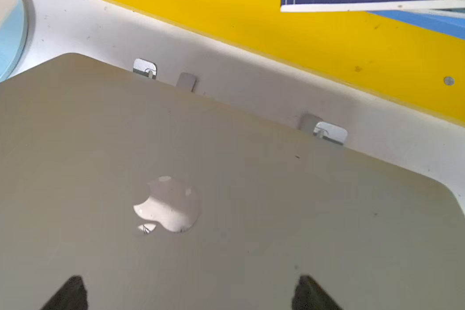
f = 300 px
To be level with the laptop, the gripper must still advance 2.5 inches.
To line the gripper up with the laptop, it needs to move 2.2 inches to the left.
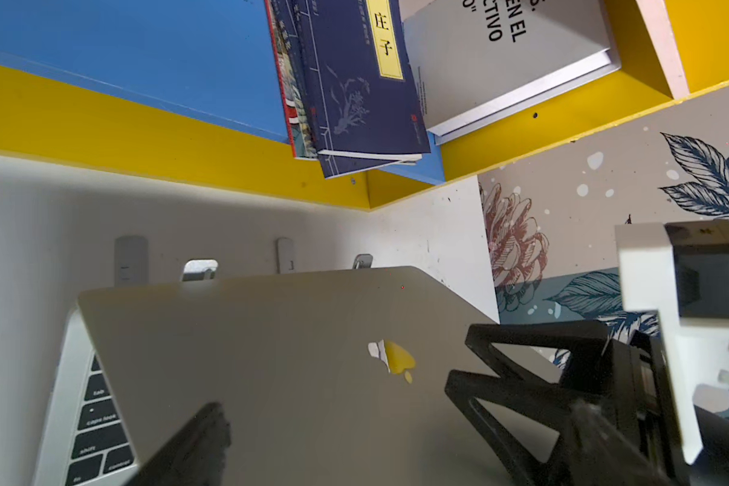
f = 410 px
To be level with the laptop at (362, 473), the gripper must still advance 1.9 inches.
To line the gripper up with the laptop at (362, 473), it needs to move 0.7 inches to the left.
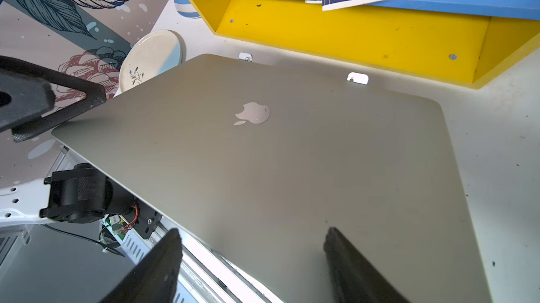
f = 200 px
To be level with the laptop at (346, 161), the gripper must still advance 2.3 inches.
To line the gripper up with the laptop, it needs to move 2.6 inches to the right.
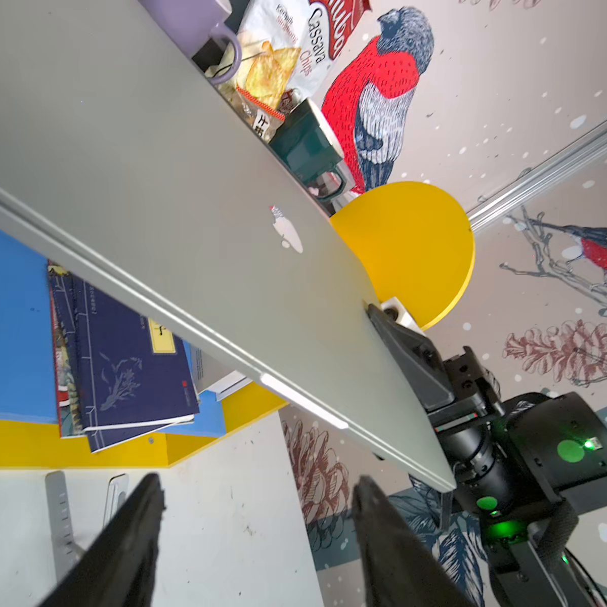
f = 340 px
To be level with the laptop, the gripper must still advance 1.5 inches.
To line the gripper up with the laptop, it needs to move 2.3 inches to the left.
